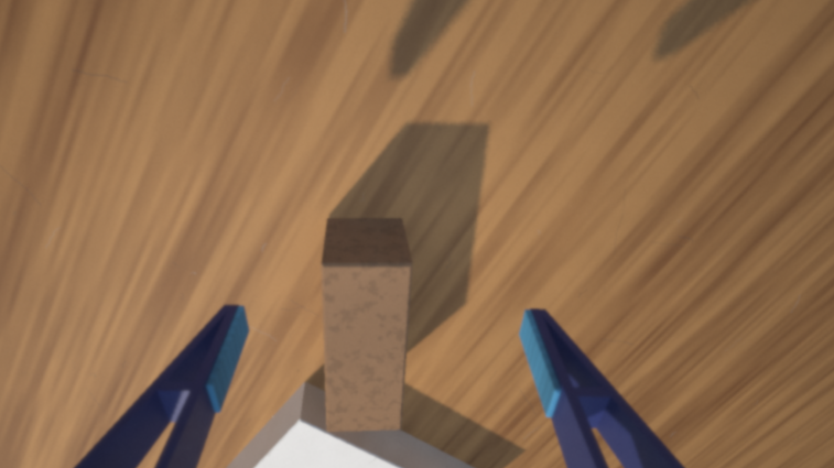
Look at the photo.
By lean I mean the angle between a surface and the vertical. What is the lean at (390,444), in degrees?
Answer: 0 degrees
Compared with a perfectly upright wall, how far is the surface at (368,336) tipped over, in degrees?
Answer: 90 degrees
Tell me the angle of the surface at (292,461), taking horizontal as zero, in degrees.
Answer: 0 degrees
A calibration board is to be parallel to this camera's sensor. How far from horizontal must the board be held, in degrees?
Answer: 28 degrees
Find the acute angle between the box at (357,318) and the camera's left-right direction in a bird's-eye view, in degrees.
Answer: 86 degrees
